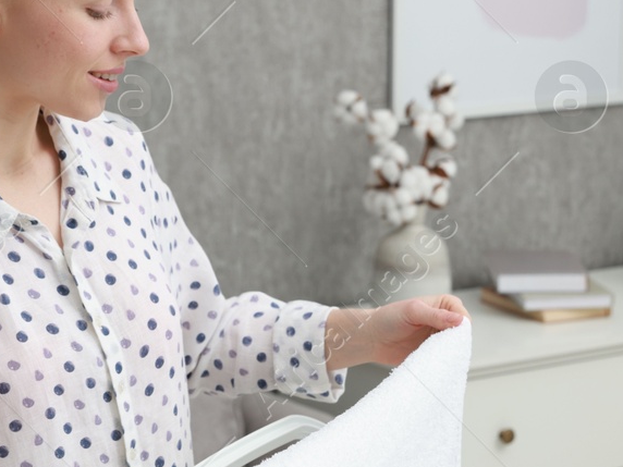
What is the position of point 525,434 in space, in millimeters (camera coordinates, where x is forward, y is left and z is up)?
(2585, -356, -336)

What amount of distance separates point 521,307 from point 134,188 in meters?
1.36

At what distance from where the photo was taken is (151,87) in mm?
2659

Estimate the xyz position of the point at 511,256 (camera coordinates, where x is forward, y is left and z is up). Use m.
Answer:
(2.87, -0.37, -0.04)

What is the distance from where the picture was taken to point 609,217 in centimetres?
318

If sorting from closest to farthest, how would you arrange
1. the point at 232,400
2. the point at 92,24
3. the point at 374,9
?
1. the point at 92,24
2. the point at 232,400
3. the point at 374,9

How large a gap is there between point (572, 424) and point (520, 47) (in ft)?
2.49

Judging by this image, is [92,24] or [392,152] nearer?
[92,24]

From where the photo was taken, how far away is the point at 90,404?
4.45ft

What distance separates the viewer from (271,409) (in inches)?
96.5

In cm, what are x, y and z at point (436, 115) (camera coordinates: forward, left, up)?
(273, -22, 20)

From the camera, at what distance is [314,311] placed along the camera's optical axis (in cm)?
158

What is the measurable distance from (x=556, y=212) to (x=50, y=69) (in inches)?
75.4

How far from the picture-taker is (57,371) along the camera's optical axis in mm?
1334

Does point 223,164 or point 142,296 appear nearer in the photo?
point 142,296

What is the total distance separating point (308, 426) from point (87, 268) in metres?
0.32

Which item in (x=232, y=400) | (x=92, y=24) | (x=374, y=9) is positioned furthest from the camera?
(x=374, y=9)

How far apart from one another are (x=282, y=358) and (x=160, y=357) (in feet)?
0.56

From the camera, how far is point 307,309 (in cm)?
159

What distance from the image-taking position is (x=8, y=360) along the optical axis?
1.31 meters

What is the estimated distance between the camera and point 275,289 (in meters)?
2.84

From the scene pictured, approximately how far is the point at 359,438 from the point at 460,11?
1772mm

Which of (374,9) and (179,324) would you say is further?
(374,9)
